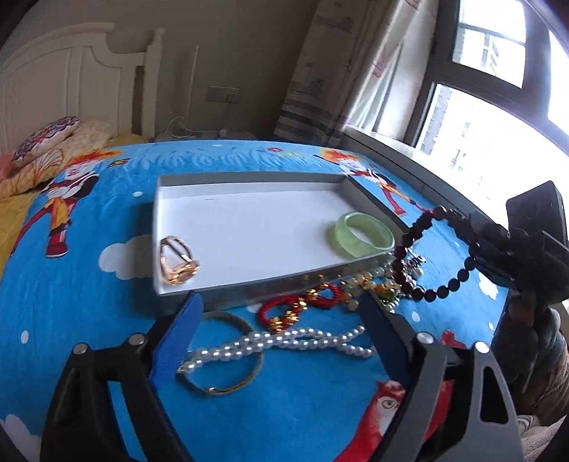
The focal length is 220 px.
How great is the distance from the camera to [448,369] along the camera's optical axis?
0.167 ft

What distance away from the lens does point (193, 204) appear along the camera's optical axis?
0.251 metres

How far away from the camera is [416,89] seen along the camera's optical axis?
78.1 cm

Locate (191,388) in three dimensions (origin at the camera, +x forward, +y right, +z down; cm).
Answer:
(10.7, -5.8, 9.9)

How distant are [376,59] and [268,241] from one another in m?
0.745

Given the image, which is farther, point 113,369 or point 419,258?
point 419,258

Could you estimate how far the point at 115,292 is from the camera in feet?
0.462

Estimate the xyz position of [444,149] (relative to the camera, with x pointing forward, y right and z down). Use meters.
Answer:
(0.832, 0.772, -0.393)

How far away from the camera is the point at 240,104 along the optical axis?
3.447ft

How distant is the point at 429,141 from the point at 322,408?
3.896 feet

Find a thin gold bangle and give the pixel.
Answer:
(227, 358)

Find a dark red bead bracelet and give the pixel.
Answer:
(432,257)

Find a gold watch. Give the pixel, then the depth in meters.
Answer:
(178,262), 0.178 meters

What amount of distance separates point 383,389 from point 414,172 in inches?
22.92

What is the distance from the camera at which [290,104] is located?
0.901 meters

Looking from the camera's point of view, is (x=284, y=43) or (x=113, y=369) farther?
(x=284, y=43)

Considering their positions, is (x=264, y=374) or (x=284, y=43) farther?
(x=284, y=43)

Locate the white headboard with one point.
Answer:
(55, 78)

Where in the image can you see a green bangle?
(365,239)

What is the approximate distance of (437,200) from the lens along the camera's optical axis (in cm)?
48.7

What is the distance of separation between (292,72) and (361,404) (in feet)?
4.426

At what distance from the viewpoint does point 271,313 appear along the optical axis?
16.8cm
